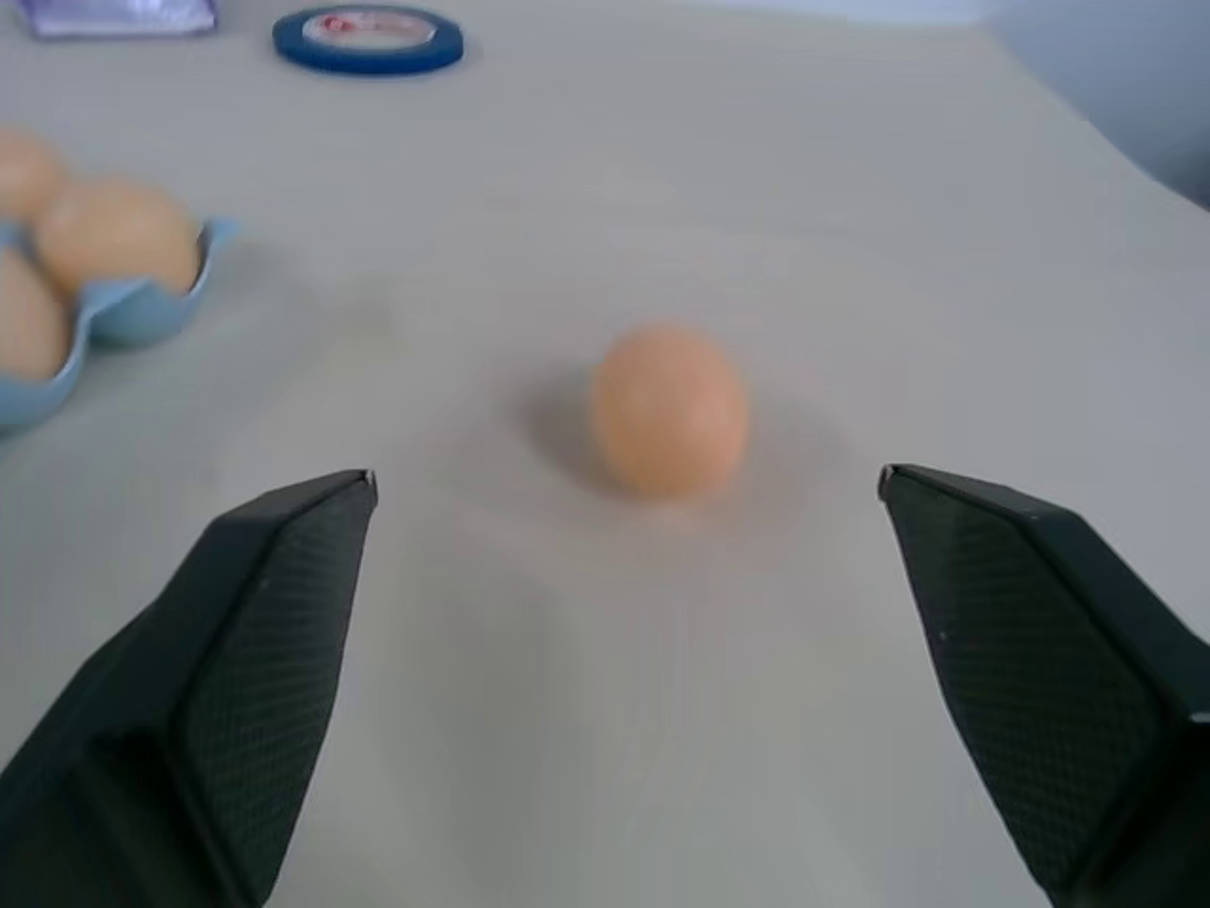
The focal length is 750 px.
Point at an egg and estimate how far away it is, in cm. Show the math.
Pixel: (670, 398)
Edges: (669, 326), (669, 496)
Size in pixels = 496 - 326 = 170 px
Actual size ~ 4.2 cm
Depth = focal length * actual size / size in pixels = 750 * 4.2 / 170 = 18.5 cm
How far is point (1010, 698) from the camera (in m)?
0.07
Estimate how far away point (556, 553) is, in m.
0.18
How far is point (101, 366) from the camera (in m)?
0.22
